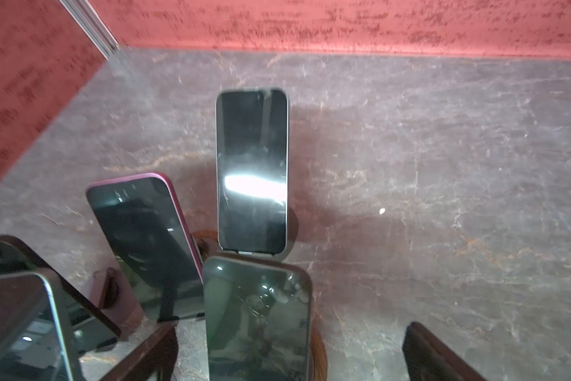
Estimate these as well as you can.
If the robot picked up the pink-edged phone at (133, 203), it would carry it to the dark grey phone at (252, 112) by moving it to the right in the frame.
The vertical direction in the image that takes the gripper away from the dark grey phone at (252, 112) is down.
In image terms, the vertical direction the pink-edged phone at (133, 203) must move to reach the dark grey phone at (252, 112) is up.
